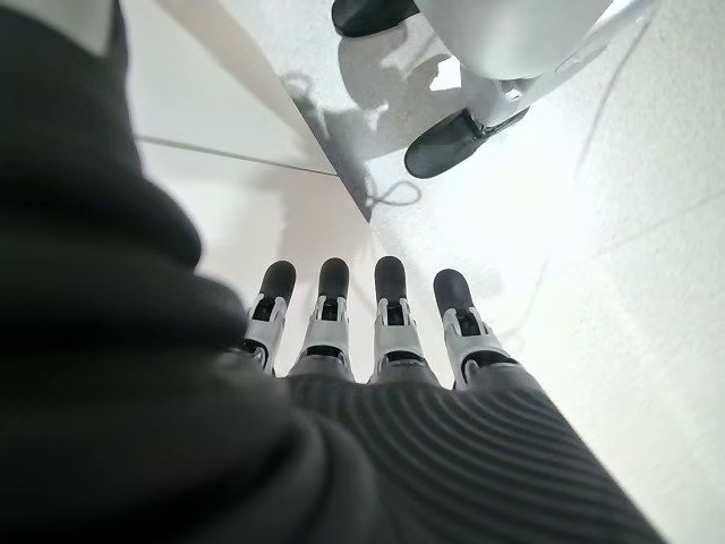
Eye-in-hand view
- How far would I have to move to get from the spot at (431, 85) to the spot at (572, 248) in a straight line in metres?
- Around 0.289m.
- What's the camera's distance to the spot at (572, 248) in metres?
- Estimated at 0.445m.
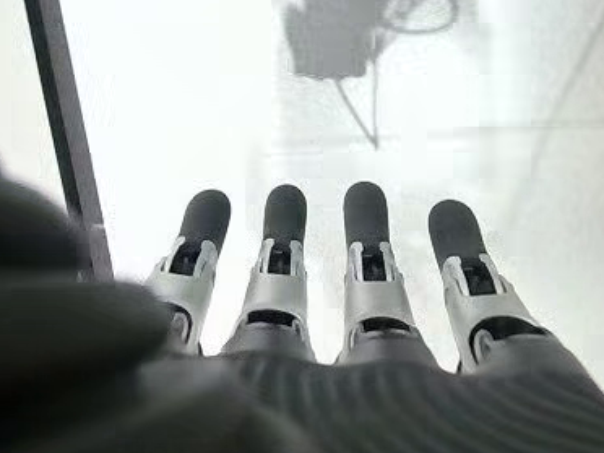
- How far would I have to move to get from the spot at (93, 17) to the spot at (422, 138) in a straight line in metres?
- Around 0.389m.
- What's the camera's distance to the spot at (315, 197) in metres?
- Estimated at 0.546m.
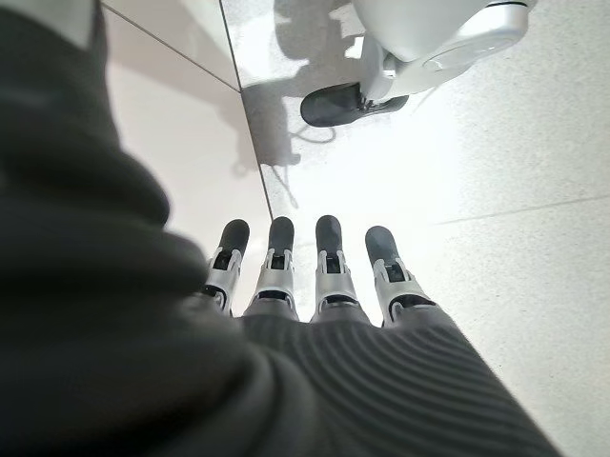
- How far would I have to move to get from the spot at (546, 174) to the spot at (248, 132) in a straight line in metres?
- Around 0.467m.
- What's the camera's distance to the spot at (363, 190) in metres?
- Estimated at 0.488m.
